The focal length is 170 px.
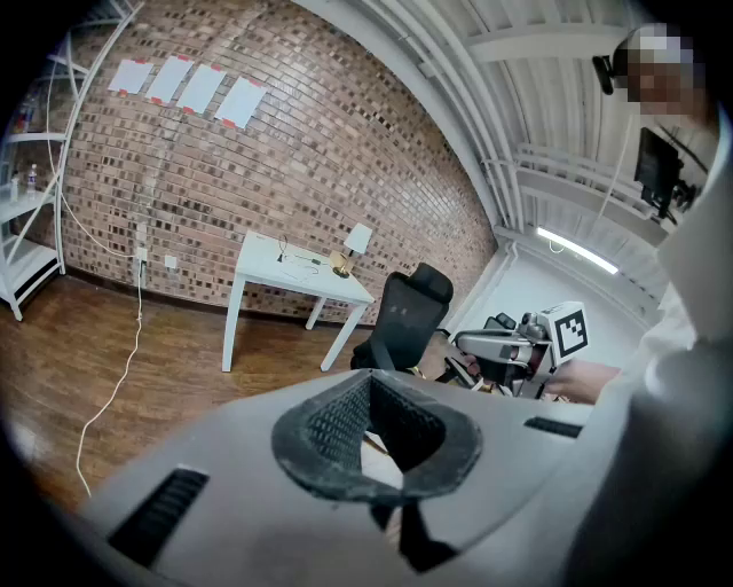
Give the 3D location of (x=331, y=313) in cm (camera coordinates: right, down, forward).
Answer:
(-37.6, 27.4, 181.9)

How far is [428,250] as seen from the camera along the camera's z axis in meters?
2.082

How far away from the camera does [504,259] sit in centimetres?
293.7

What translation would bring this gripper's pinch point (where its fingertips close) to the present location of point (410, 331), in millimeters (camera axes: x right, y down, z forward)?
(272, 227, 956)

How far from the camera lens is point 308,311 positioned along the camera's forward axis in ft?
5.420

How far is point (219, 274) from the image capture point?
1.057 meters

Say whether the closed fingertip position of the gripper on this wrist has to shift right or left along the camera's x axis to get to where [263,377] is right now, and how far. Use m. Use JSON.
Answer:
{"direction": "left", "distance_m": 0.699}

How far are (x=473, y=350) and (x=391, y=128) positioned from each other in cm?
162.8

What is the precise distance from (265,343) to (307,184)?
1251 mm

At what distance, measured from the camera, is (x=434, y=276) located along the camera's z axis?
39.65 inches

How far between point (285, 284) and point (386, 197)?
1.163 meters

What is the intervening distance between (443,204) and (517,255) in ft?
7.123

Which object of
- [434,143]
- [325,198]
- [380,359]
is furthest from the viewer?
[434,143]

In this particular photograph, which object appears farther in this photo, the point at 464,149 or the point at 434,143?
the point at 464,149

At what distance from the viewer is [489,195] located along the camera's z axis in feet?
7.013

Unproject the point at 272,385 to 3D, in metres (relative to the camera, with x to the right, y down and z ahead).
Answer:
(-0.627, 0.649, 0.975)

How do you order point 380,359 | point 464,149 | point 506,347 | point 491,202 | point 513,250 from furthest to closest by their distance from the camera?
point 513,250 > point 491,202 > point 464,149 > point 380,359 > point 506,347

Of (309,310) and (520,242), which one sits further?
(520,242)

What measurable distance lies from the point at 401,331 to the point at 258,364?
1018 mm

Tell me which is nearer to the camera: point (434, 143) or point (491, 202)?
point (434, 143)

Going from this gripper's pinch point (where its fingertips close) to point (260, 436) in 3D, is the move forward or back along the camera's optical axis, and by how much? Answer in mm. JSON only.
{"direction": "back", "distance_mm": 70}

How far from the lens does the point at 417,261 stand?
2.081 meters

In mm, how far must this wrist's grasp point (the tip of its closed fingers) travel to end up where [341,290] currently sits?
892

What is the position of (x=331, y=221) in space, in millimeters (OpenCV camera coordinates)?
(-279, -527, 1312)

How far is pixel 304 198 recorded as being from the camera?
1118mm

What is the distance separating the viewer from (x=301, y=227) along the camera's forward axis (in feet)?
4.006

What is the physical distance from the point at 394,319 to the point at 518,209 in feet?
8.237
